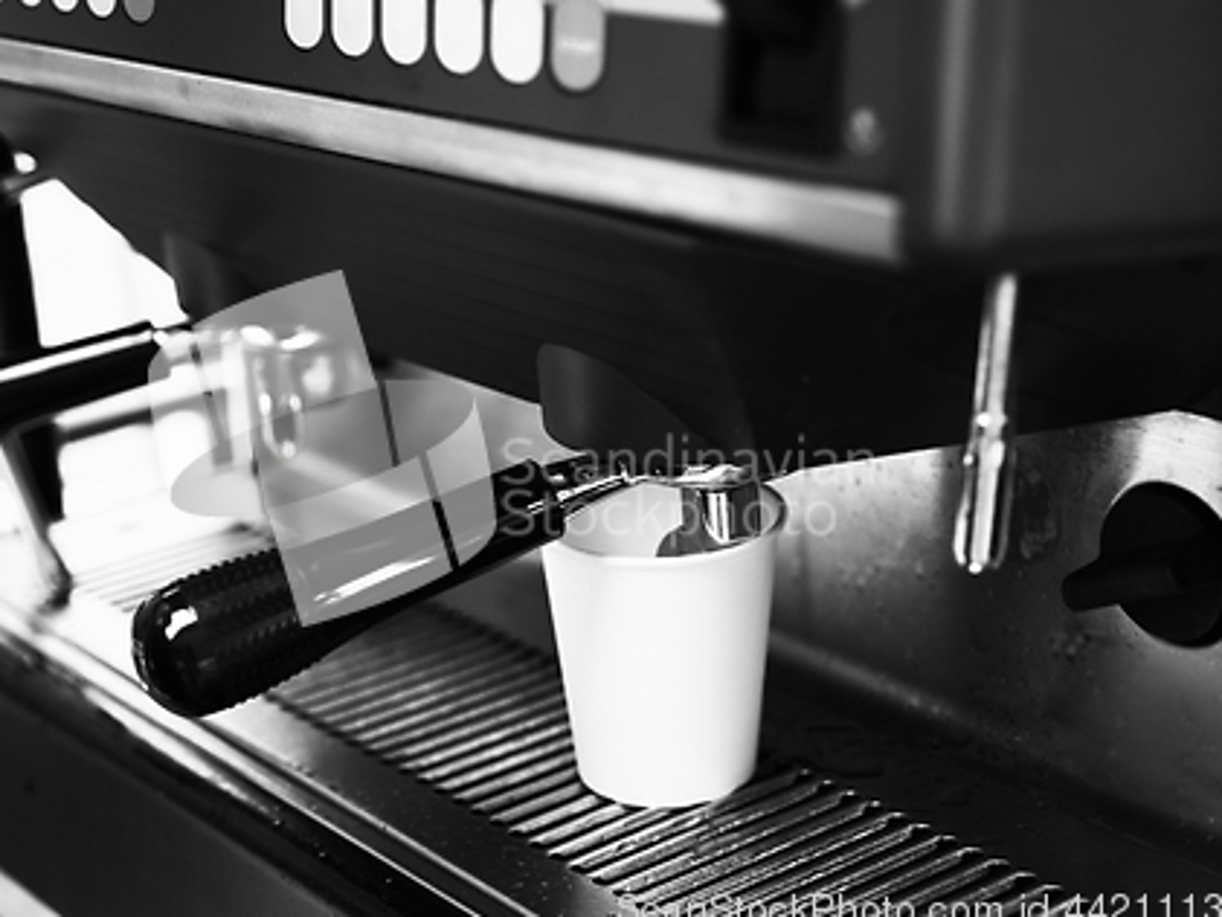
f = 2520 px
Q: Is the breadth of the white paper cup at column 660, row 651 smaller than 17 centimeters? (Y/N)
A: Y
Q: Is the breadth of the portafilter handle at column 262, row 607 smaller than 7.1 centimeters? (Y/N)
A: Y
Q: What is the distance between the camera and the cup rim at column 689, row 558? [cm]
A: Maybe 84.2 centimeters.
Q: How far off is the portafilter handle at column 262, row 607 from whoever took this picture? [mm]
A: Approximately 759 millimeters.
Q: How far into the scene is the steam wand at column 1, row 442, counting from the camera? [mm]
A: Its depth is about 1079 millimeters.
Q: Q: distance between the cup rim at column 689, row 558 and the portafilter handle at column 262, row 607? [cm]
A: I get 15.8 centimeters.
